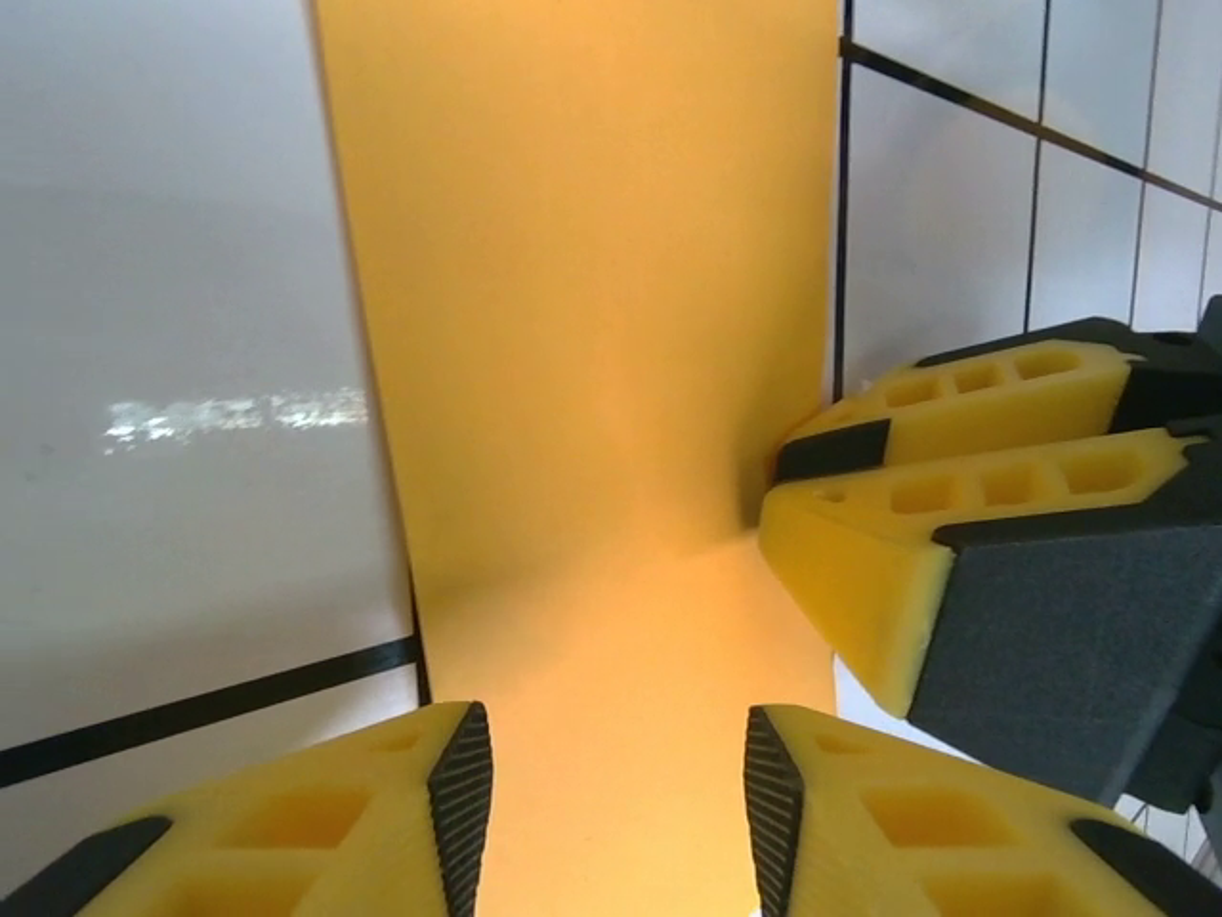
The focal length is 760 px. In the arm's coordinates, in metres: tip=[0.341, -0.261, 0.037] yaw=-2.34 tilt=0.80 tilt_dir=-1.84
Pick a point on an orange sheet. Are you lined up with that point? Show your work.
Orange sheet: pixel (587, 182)
Going straight down, the gripper lands at: (496, 674)
Error right in the image ≈ 0.016 m
Error up in the image ≈ 0.074 m
Image right, in the arm's axes = (cos(yaw), sin(yaw)) = (cos(-2.34), sin(-2.34)) = (-0.696, -0.718)
Image up, in the arm's axes = (-sin(yaw), cos(yaw)) = (0.718, -0.696)
Move = error right × image right + error up × image up = 0.016 × (-0.696, -0.718) + 0.074 × (0.718, -0.696) = (0.042, -0.063) m
Goal = tip + move = (0.341, -0.261) + (0.042, -0.063) = (0.383, -0.324) m
Distance to move = √(0.042² + (-0.063)²) = 0.076 m
Lined up (within 0.02 m)? 0.076 ≥ 0.02, so no
